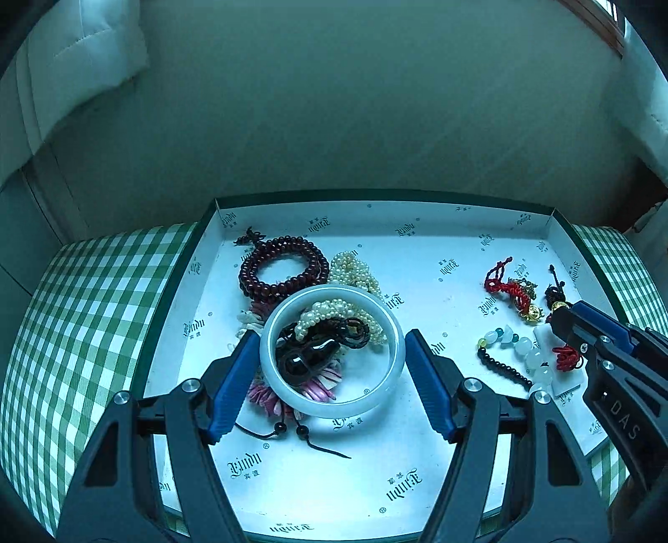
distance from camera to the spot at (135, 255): 7.9 inches
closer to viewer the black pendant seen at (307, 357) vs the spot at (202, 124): The black pendant seen at (307, 357)
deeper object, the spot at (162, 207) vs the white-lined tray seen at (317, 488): The spot at (162, 207)
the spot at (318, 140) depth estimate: 12.8 inches
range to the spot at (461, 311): 6.0 inches
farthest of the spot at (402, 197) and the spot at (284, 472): The spot at (402, 197)
